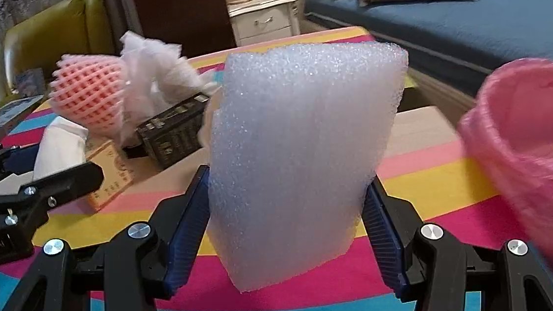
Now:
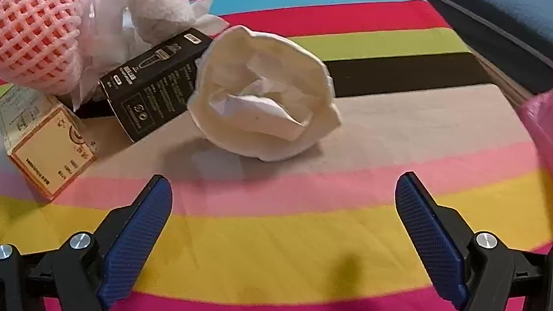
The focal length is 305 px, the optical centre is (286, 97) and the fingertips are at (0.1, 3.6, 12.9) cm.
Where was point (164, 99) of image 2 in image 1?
[183, 139]
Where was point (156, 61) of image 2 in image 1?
[177, 114]
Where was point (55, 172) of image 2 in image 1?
[103, 189]
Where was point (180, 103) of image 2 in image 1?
[195, 143]
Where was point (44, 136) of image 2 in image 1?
[97, 161]
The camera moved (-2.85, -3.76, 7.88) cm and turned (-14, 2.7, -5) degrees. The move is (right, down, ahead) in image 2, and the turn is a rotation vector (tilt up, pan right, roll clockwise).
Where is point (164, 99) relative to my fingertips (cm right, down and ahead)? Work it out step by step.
Same point in image 1: (183, 139)
Lens distortion: small
With the camera's turn undone = (183, 139) rotated by (14, -2.7, 5) degrees = (167, 54)
Parallax in y = 54 - 99 = -45 px
Pixels from centre = 54 - 97 = -43 px
Depth = (focal length * move down - pixels from centre * move ahead) / parallax = (305 * (-3.76) - (-43) * 7.88) / (-45) = (-1146.8 - (-338.84)) / (-45) = -807.96 / (-45) = 18.0 cm
Right of the camera ≈ -7.7 cm
Down from the camera ≈ 0.1 cm
Offset = (right, down, depth) - fingertips = (-7.7, 0.1, 18.0) - (0.1, 3.6, 12.9) = (-7.8, -3.5, 5.1) cm
Is that point where the fingertips would close? no
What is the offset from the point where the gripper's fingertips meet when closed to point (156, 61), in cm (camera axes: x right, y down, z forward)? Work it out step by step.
Same point in image 1: (177, 114)
Lens distortion: small
With the camera's turn undone = (177, 114) rotated by (14, -2.7, 5) degrees = (160, 28)
Parallax in y = 28 - 61 = -33 px
Pixels from centre = 28 - 97 = -69 px
Depth = (focal length * move down - pixels from centre * move ahead) / parallax = (305 * (-3.76) - (-69) * 7.88) / (-33) = (-1146.8 - (-543.72)) / (-33) = -603.08 / (-33) = 18.3 cm
Right of the camera ≈ -8.5 cm
Down from the camera ≈ -2.3 cm
Offset = (right, down, depth) - fingertips = (-8.5, -2.3, 18.3) - (0.1, 3.6, 12.9) = (-8.6, -5.9, 5.4) cm
Is that point where the fingertips would close? no
